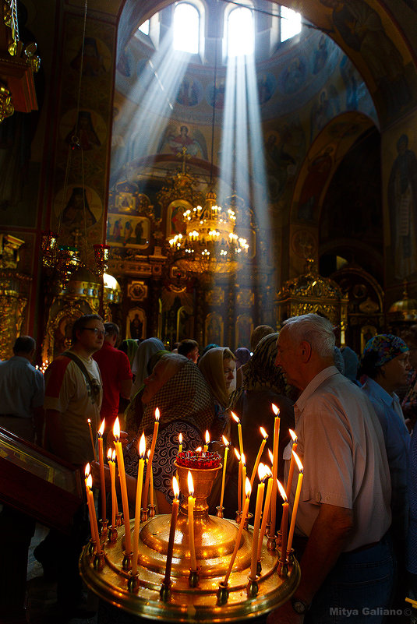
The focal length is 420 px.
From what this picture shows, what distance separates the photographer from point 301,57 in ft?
45.3

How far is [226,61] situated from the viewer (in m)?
15.0

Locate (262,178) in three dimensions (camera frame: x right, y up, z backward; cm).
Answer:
(179, 444, -1415)

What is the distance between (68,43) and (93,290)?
4571 millimetres

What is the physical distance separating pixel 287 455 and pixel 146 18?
38.7 feet

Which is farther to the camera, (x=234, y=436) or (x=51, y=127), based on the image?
(x=51, y=127)

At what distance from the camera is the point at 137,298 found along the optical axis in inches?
514

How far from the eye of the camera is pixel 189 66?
581 inches

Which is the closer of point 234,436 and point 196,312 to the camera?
point 234,436

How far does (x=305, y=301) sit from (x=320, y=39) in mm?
8045

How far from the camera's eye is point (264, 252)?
46.3 ft

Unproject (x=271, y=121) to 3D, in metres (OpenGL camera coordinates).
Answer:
(2.10, 6.35, -14.12)

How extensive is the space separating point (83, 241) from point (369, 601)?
694cm

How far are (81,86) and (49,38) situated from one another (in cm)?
115

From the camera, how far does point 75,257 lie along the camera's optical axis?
628cm

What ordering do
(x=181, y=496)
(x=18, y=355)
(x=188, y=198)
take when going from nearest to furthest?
(x=181, y=496), (x=18, y=355), (x=188, y=198)

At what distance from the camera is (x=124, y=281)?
42.8 feet

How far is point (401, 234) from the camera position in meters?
9.10

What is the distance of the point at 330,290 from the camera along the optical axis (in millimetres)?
12844

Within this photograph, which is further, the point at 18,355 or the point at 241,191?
the point at 241,191

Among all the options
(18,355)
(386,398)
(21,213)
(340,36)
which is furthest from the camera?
(340,36)

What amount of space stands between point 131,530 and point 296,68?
15675 millimetres

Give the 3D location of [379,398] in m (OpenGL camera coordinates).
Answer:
(0.87, -0.44, -2.17)
